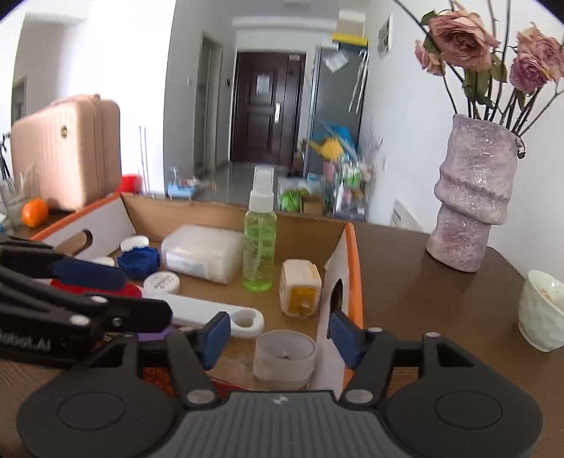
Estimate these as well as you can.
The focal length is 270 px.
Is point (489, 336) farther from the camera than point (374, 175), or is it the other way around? point (374, 175)
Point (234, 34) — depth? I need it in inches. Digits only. 146.5
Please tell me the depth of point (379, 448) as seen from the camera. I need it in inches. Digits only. 1.4
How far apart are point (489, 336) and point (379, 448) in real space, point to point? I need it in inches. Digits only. 12.1
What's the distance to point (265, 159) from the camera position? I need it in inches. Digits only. 184.1
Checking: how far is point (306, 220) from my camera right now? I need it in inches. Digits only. 12.0
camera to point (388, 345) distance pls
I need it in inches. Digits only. 3.1
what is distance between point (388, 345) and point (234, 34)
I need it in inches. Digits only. 200.1
